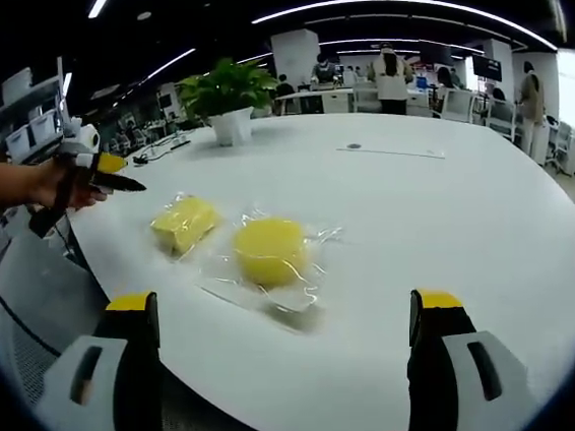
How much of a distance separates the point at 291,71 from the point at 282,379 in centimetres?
590.3

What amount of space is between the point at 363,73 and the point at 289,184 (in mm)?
6082

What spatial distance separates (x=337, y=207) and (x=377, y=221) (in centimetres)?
6.7

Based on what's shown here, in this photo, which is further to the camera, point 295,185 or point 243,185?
point 243,185

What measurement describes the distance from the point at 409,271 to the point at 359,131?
0.596 meters

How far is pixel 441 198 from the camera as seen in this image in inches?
11.43

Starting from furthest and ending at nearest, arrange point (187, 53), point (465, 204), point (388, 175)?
point (187, 53)
point (388, 175)
point (465, 204)

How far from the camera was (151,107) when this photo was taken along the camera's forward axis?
449.1 centimetres

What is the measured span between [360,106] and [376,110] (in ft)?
0.865

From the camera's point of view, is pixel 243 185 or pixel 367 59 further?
pixel 367 59

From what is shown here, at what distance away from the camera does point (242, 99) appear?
65.1cm

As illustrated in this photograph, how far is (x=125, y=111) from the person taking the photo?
399.9 cm

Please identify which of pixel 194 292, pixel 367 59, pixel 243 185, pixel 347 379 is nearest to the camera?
pixel 347 379

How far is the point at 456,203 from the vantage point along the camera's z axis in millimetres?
271

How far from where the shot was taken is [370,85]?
8.610 ft

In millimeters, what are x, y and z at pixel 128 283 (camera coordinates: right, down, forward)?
(-232, 105, 240)

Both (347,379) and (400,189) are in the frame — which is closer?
(347,379)

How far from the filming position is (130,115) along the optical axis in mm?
4150

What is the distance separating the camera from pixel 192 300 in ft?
0.704

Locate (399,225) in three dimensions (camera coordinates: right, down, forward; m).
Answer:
(0.153, 0.015, 0.265)

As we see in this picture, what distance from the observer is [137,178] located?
67.4cm

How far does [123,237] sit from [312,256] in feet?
1.233

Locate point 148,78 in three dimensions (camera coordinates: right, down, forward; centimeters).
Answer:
(-381.1, -366.2, 403.3)
